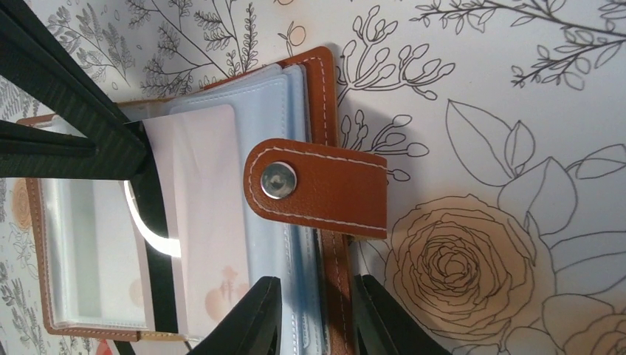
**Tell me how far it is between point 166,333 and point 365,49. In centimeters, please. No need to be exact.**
13 cm

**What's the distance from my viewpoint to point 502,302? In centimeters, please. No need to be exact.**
8 cm

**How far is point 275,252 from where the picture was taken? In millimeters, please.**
103 mm

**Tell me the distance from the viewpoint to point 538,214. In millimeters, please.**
75 mm

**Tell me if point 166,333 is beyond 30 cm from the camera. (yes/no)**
no

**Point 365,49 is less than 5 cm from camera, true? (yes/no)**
no

